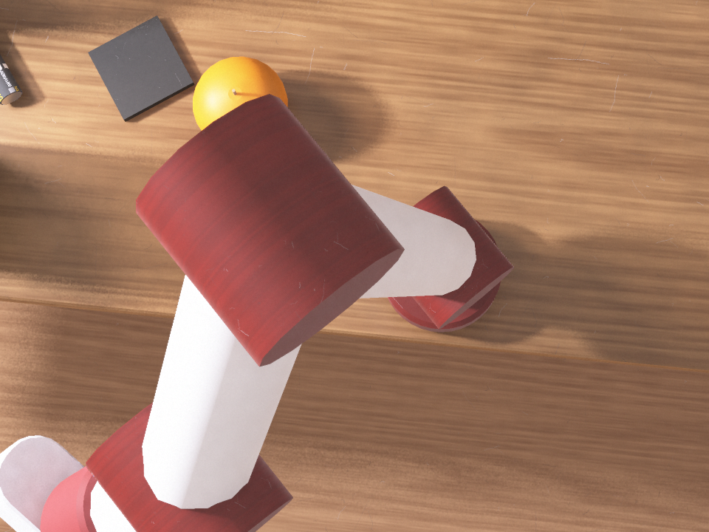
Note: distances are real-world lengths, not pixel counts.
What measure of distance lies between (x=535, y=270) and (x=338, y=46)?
0.25 m

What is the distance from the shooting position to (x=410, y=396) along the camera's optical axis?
6.724 feet

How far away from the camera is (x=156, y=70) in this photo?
1.27 meters

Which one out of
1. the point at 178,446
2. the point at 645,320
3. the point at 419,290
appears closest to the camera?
the point at 178,446

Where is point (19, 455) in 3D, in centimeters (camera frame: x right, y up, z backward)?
(-19.6, -11.1, -88.9)

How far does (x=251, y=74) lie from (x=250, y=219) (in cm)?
65.3

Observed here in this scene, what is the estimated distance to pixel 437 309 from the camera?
44.36 inches

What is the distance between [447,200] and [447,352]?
93.8 cm

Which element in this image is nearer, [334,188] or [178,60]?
[334,188]

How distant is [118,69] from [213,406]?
664 millimetres

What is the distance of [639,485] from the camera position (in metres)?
2.02

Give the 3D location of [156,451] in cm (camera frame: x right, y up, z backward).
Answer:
(-9.5, -8.9, -72.7)

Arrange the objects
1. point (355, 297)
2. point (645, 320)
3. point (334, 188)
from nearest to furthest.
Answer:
point (334, 188) → point (355, 297) → point (645, 320)

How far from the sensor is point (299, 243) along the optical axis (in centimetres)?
57.0

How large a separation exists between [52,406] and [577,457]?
28.05 inches

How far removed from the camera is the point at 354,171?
1264 mm

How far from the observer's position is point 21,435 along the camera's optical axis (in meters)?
2.06

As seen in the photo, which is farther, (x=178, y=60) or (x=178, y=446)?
(x=178, y=60)

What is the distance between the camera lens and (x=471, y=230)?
1.13 metres

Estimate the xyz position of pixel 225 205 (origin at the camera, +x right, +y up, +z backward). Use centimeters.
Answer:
(-4.9, 2.3, -57.3)

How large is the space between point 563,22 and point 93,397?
1.03 metres

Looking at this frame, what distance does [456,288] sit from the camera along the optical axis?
1098mm
